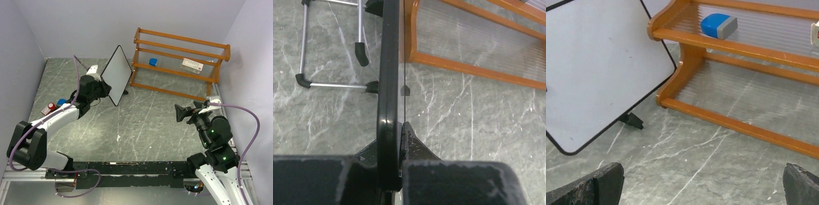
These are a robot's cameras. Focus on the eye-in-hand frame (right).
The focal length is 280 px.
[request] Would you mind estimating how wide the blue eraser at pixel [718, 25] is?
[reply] 6.0 centimeters.
